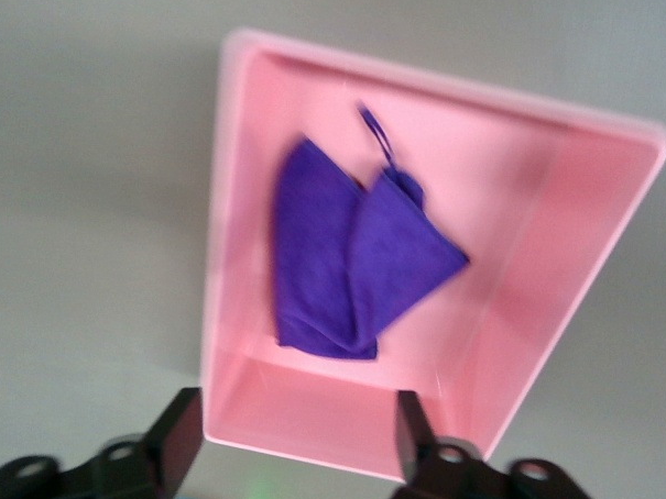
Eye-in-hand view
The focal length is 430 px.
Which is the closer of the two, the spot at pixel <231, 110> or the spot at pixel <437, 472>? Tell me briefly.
The spot at pixel <437, 472>.
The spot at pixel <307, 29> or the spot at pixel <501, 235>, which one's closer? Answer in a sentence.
That's the spot at pixel <307, 29>.
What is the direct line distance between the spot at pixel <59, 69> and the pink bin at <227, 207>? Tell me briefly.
Roughly 19.2 cm.
